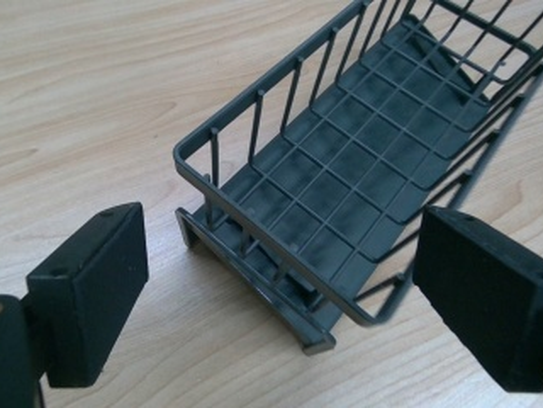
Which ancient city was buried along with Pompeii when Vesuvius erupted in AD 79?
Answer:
Herculaneum
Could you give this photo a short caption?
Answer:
Wire basket between gripper fingers
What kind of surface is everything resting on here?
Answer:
It's a light surface with a wood-grain pattern.
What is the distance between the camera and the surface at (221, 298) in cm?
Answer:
21.0 cm.
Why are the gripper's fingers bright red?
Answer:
They aren't red; they're black.
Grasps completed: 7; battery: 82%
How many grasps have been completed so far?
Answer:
7 grasps
